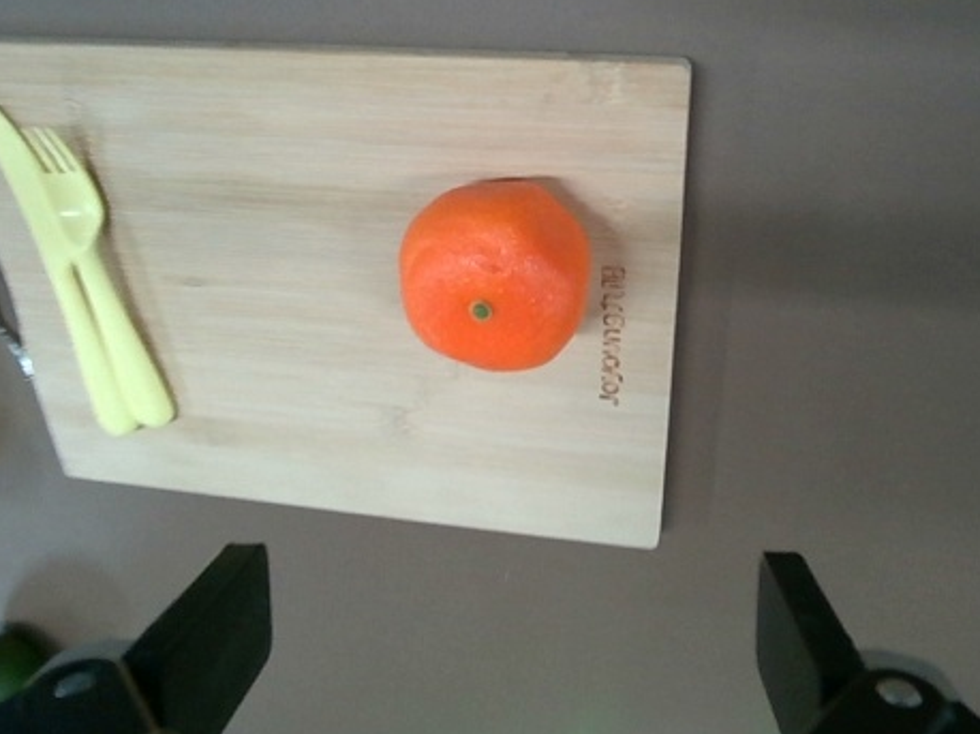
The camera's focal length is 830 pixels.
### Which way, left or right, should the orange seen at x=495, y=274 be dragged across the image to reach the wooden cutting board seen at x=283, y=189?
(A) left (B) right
A

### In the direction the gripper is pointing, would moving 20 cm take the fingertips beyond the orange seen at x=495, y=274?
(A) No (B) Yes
B

